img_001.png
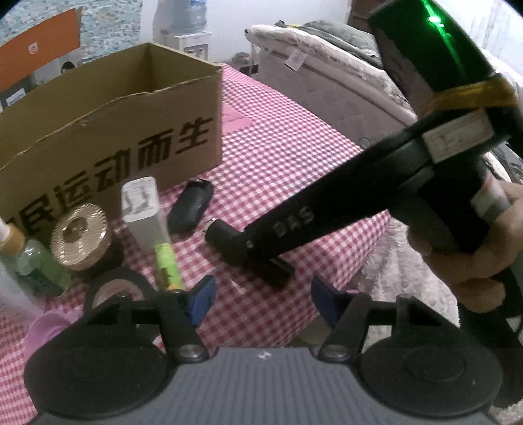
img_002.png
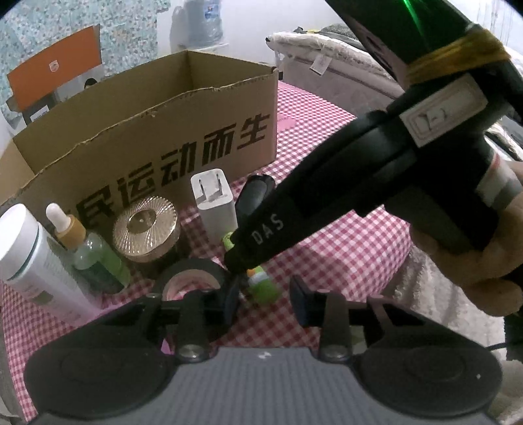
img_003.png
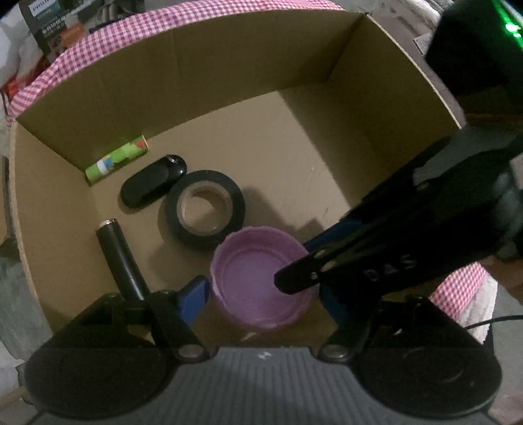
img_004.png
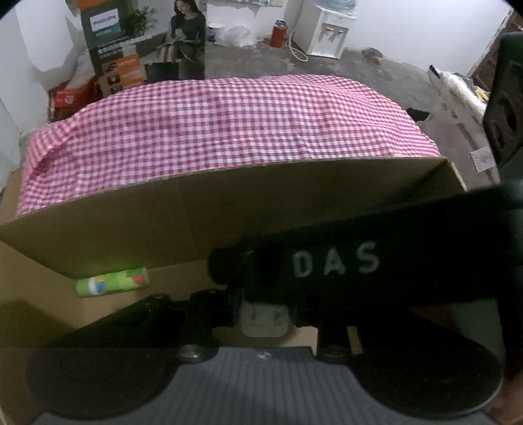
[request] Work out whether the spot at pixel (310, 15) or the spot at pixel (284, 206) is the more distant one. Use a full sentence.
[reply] When the spot at pixel (310, 15) and the spot at pixel (284, 206) are compared by camera distance, the farther is the spot at pixel (310, 15).
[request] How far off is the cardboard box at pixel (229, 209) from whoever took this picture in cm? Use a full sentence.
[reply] The photo places the cardboard box at pixel (229, 209) at a depth of 14.4 cm.
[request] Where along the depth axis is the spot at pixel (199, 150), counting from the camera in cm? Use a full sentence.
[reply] Relative to the camera, the spot at pixel (199, 150) sits at a depth of 24.4 cm.
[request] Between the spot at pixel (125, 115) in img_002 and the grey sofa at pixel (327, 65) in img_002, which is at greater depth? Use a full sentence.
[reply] Between the spot at pixel (125, 115) in img_002 and the grey sofa at pixel (327, 65) in img_002, the greater distance from the camera belongs to the grey sofa at pixel (327, 65) in img_002.
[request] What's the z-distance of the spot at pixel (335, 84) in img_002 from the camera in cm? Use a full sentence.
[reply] The range from the camera to the spot at pixel (335, 84) in img_002 is 63.1 cm.
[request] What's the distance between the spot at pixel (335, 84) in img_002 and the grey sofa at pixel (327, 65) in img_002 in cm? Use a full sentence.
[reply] distance from the spot at pixel (335, 84) in img_002 to the grey sofa at pixel (327, 65) in img_002 is roughly 6.5 cm
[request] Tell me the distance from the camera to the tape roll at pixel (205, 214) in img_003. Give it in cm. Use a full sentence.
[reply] Looking through the camera, the tape roll at pixel (205, 214) in img_003 is about 20.0 cm away.
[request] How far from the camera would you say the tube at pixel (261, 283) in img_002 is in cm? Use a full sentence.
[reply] The camera is separated from the tube at pixel (261, 283) in img_002 by 17.5 cm.
